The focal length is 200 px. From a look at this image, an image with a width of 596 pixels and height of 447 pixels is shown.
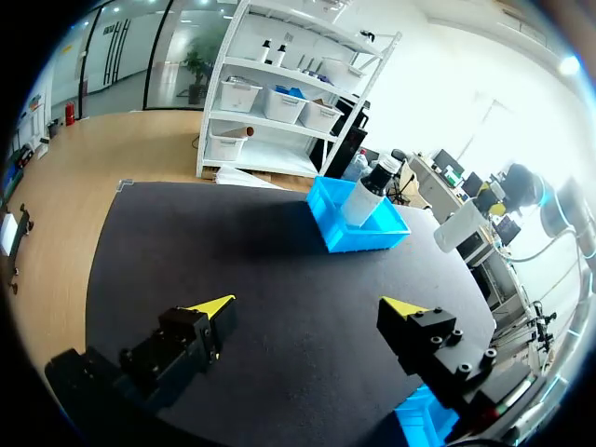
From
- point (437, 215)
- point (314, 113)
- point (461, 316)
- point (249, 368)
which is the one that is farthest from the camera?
point (437, 215)

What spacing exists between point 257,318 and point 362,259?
265 millimetres

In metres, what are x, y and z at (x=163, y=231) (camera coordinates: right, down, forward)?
(-0.243, 0.007, 0.268)

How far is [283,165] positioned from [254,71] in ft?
3.062

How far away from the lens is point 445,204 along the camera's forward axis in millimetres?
2132

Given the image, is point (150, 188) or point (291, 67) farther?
point (291, 67)

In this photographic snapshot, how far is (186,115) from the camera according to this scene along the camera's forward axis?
2.033 meters

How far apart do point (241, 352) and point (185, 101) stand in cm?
299.3

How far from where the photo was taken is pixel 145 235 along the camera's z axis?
0.246m

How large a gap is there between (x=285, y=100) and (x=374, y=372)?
147.5 centimetres

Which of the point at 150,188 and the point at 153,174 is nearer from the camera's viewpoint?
the point at 150,188

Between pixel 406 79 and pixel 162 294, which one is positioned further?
pixel 406 79

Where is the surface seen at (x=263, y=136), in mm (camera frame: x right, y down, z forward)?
(-435, -905, 1774)

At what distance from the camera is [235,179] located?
1370 mm

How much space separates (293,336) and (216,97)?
162.4 centimetres

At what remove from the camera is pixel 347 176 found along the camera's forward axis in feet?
6.843

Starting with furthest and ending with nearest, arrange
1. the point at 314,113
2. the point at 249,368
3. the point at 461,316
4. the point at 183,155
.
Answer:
the point at 183,155, the point at 314,113, the point at 461,316, the point at 249,368

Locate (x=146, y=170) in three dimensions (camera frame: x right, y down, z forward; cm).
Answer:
(-138.9, -49.0, 122.8)

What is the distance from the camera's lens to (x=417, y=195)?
1.756 metres

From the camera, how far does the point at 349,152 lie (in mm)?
1788

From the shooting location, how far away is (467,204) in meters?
0.307

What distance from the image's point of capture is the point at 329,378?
221mm

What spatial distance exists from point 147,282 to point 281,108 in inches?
53.88
